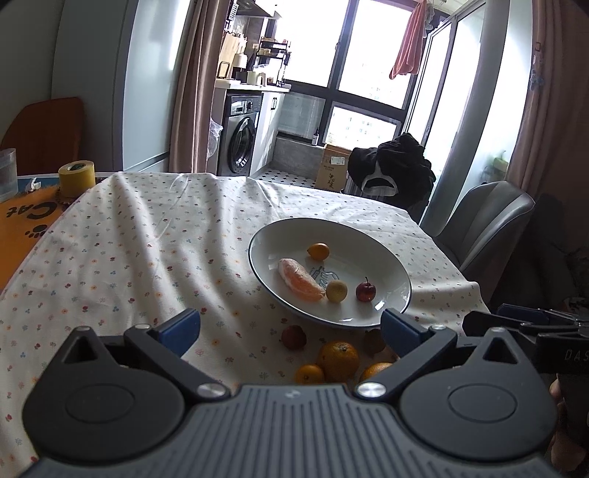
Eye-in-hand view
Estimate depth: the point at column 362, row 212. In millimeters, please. About 576 millimeters.
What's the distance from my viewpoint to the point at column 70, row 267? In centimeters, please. 25.8 centimeters.
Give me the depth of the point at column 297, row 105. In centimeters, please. That's 268.9 centimeters.
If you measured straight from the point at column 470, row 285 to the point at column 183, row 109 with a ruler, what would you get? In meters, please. About 1.252 meters apart.
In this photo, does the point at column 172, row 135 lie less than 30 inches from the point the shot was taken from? No
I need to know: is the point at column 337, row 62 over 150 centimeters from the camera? Yes
